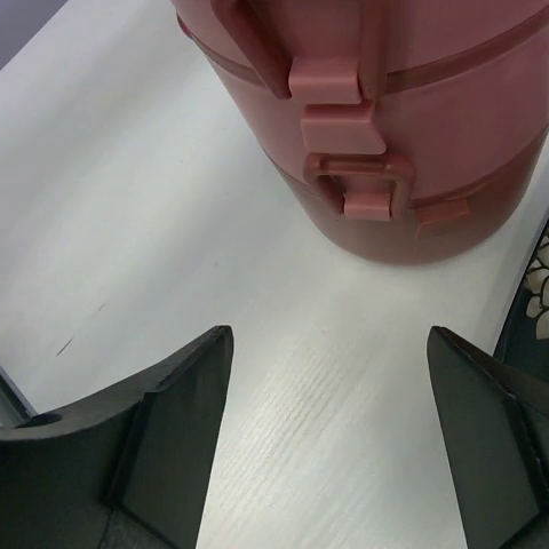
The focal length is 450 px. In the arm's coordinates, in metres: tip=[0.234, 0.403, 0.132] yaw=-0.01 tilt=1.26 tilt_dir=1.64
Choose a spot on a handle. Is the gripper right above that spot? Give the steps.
Handle: at (256, 39)
Spot straight below the gripper: (381, 386)
Error right in the picture ≈ 0.000 m
Error up in the picture ≈ 0.058 m
Picture right, in the arm's axes = (cos(yaw), sin(yaw)) = (cos(-0.01), sin(-0.01)) = (1.000, -0.010)
Picture up, in the arm's axes = (-sin(yaw), cos(yaw)) = (0.010, 1.000)
Move = error right * picture right + error up * picture up = 0.000 * (1.000, -0.010) + 0.058 * (0.010, 1.000) = (0.001, 0.058) m
Goal = tip + move = (0.234, 0.403) + (0.001, 0.058) = (0.235, 0.461) m
Length of the move = sqrt(0.001^2 + 0.058^2) = 0.058 m
Lined up (within 0.02 m)? 0.058 >= 0.02, so no
